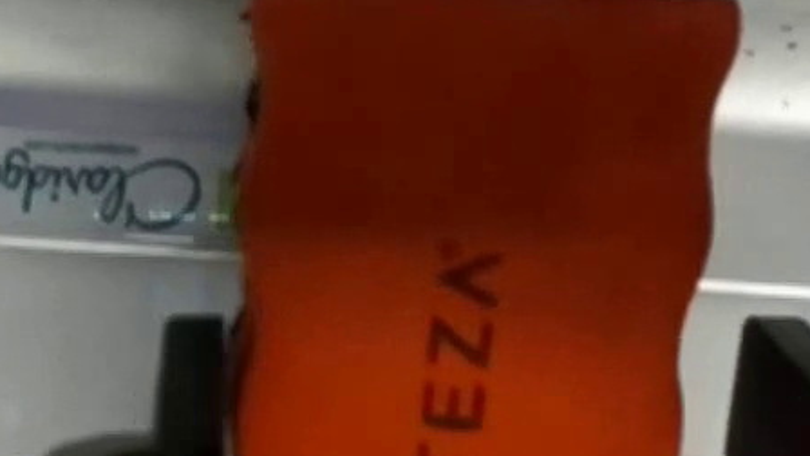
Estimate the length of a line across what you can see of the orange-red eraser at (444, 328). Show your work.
Physical span: about 5.1 cm
Endpoints: (238, 315), (678, 343)
Apparent span = sqrt((678 - 238)^2 + (343 - 315)^2) = 441 px
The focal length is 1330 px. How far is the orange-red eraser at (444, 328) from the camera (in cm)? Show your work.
Distance = focal length * physical span / apparent span = 1330 * 5.1 / 441 = 15.4 cm
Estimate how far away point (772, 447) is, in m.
0.151
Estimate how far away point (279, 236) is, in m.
0.152
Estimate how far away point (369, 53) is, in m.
0.150
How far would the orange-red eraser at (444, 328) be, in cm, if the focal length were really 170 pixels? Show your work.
Distance = focal length * physical span / apparent span = 170 * 5.1 / 441 = 2.0 cm
